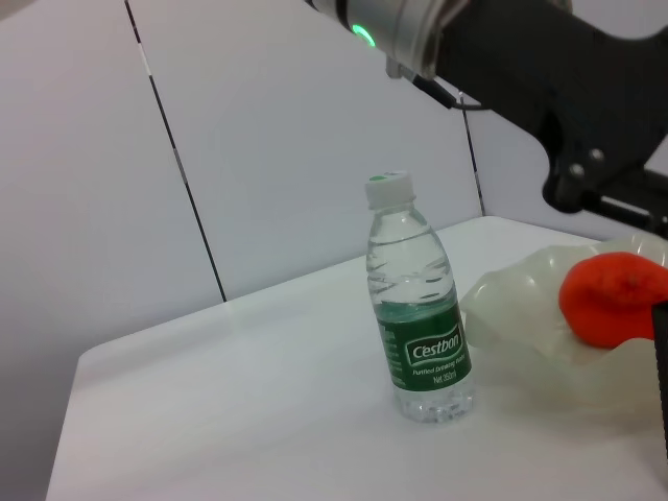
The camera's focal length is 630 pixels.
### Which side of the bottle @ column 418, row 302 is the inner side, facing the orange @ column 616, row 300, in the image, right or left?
right

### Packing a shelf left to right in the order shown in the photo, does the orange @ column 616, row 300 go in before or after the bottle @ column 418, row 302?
after

